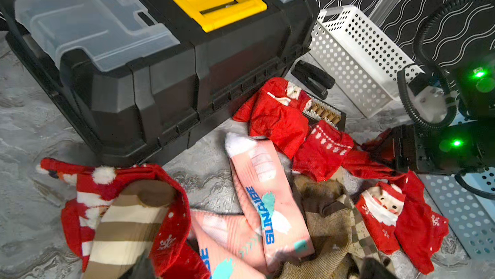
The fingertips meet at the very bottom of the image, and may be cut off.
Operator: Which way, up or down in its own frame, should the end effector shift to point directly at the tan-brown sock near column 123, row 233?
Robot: down
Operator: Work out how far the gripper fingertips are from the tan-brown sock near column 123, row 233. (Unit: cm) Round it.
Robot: 24
